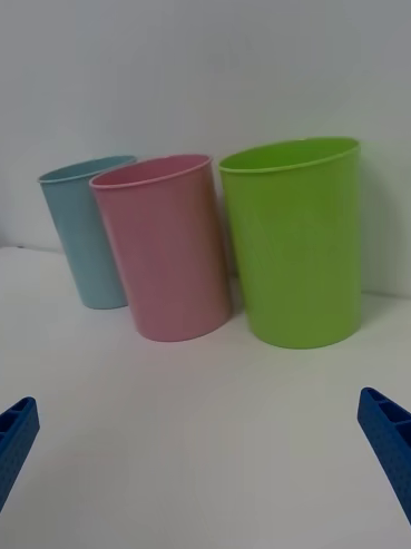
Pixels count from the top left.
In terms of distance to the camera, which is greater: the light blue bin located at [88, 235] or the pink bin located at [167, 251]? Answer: the light blue bin
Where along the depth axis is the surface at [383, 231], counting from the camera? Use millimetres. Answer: 551 mm
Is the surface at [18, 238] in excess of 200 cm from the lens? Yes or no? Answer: no
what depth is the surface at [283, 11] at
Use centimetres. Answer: 48.3 cm
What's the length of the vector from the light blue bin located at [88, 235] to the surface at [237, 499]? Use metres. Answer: 0.432 m
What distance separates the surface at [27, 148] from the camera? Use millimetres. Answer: 899 mm
